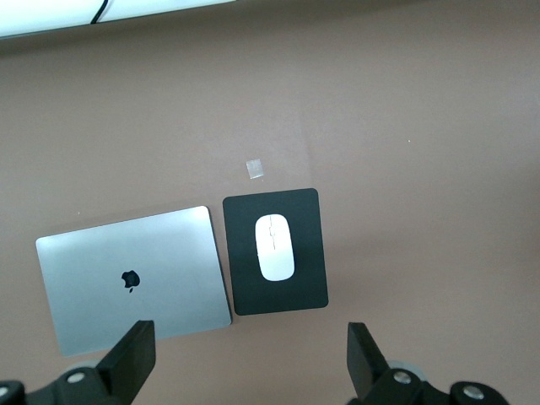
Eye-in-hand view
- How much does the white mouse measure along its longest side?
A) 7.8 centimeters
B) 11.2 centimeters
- B) 11.2 centimeters
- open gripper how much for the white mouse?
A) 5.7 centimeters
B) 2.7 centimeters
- A) 5.7 centimeters
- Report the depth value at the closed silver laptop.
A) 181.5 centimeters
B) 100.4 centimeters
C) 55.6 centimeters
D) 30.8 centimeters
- C) 55.6 centimeters
